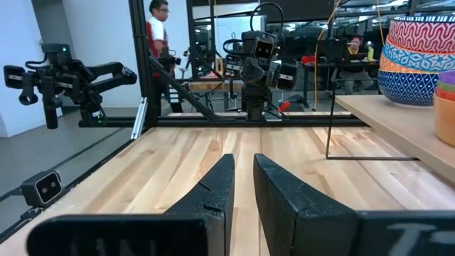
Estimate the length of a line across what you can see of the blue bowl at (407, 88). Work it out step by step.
True size ≈ 4.9 cm
Edge pixels: (406, 104), (408, 73)
Size in the image = √((408 - 406)² + (104 - 73)²) = 31 px
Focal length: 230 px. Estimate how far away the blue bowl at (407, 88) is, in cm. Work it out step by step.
Distance from the camera = focal length × true size / size in the image = 230 × 4.9 / 31 = 36.4 cm
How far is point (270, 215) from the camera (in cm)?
8.2
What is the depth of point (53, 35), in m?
3.73
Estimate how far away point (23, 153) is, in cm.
267.5
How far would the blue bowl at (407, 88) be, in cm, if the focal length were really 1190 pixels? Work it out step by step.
Distance from the camera = focal length × true size / size in the image = 1190 × 4.9 / 31 = 188.1 cm
